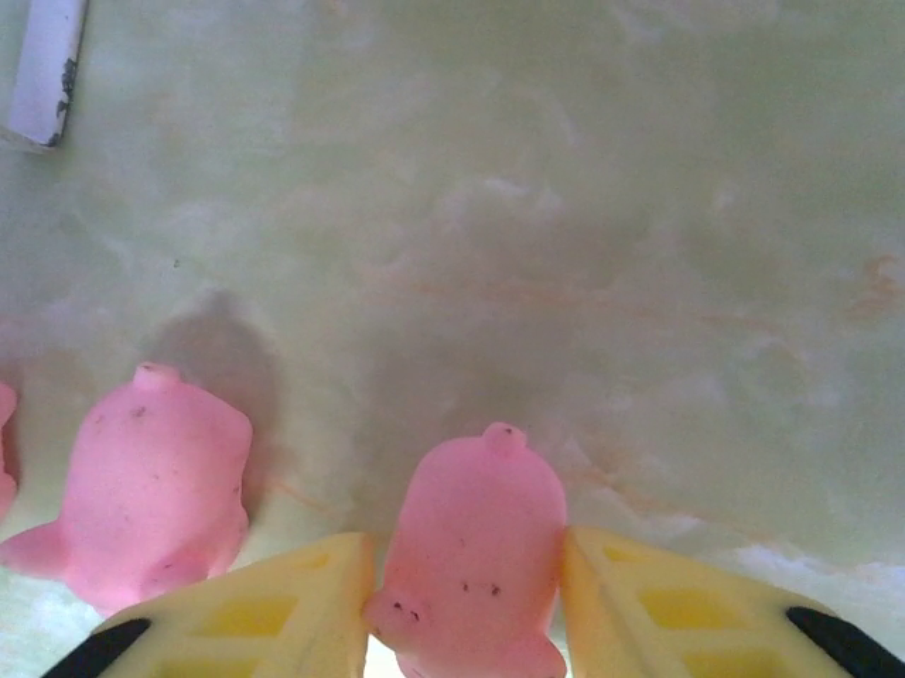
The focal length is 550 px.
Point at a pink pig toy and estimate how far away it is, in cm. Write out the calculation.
Pixel: (463, 603)
Edges: (389, 550), (560, 550)
Apparent size = 560 - 389 = 171 px
Real size ≈ 2.8 cm
Distance from the camera = focal length × real size / apparent size = 550 × 2.8 / 171 = 9.0 cm
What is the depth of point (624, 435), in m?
0.11
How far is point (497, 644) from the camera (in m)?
0.08
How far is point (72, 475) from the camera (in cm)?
9.5
